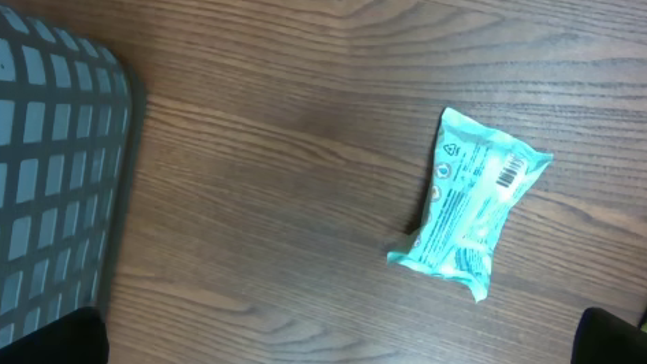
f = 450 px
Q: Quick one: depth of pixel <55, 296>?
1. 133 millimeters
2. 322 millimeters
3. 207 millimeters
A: 2
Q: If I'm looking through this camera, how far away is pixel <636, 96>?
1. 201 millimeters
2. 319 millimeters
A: 2
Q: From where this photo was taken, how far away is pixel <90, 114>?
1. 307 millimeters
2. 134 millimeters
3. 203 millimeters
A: 1
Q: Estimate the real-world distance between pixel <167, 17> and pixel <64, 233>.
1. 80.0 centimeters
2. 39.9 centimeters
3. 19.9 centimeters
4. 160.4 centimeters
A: 3
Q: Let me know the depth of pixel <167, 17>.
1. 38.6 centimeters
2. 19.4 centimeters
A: 1
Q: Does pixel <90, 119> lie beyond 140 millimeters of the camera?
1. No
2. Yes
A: 2
